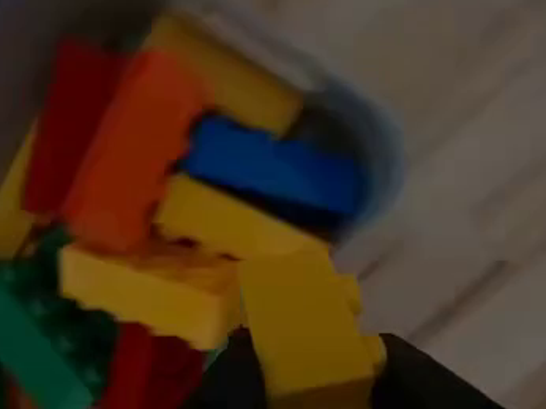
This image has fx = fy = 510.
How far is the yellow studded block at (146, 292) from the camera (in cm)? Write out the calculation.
Real size ≈ 2.9 cm
Edges: (137, 320), (163, 244)
Apparent size = sqrt((163 - 137)^2 + (320 - 244)^2) = 80 px
Depth = focal length * real size / apparent size = 510 * 2.9 / 80 = 18.5 cm
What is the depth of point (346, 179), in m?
0.188
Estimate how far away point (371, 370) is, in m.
0.089
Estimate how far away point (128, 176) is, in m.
0.167
